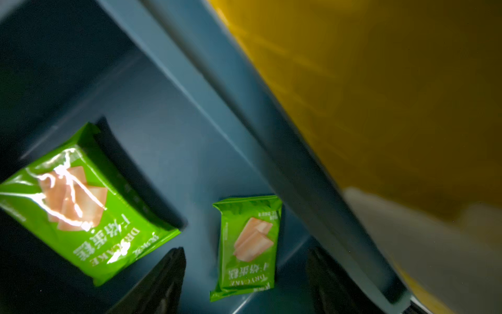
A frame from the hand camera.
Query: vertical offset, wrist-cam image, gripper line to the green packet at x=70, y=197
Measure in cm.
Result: Up by 0.4 cm.
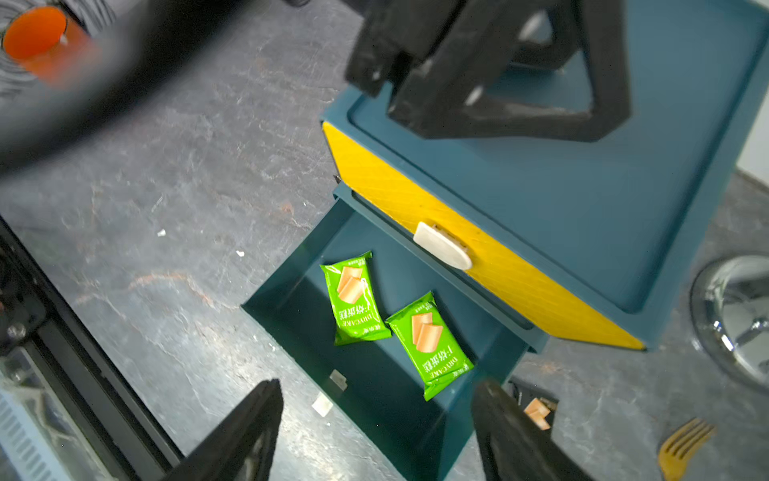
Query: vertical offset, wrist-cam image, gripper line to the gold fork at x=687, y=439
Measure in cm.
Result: Down by 22.4 cm.
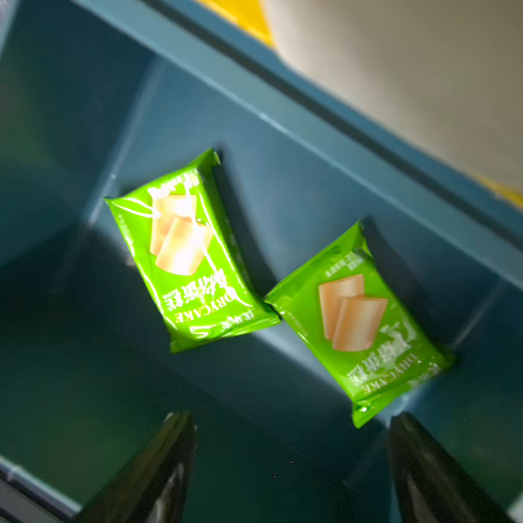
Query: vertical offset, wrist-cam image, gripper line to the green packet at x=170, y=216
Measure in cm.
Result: Up by 3.3 cm.
